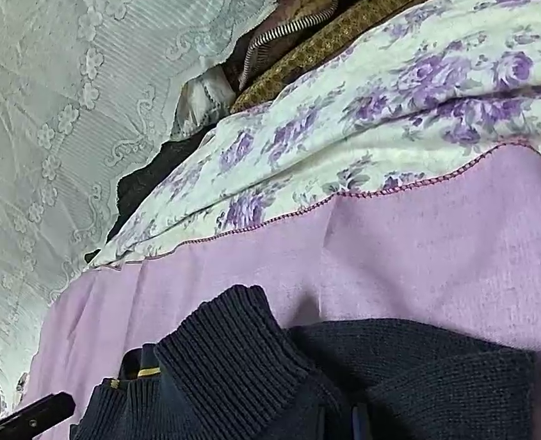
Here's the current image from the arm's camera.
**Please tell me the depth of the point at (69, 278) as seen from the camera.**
79.8 centimetres.

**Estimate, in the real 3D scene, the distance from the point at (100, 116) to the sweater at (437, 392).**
57.8 centimetres.

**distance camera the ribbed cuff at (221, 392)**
13.9 centimetres.

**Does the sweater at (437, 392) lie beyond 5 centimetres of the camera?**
Yes.

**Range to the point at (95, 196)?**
64.5 centimetres.

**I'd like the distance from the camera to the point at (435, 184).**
14.8 centimetres.

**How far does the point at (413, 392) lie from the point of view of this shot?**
9.5 centimetres.

